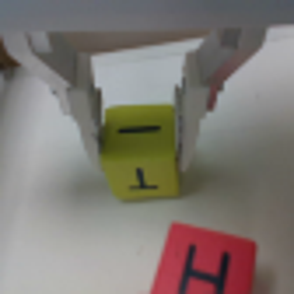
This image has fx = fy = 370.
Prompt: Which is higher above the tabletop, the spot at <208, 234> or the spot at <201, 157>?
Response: The spot at <208, 234>

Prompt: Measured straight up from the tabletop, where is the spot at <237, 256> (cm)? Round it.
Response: 3cm

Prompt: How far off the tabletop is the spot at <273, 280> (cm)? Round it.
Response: 0cm

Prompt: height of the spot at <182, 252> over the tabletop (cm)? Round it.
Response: 4cm

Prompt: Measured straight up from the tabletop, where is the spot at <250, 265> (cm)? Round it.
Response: 3cm

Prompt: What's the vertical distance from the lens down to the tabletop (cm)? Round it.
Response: 18cm

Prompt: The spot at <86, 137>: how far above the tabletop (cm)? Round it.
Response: 5cm

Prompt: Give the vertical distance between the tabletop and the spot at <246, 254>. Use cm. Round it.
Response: 3cm

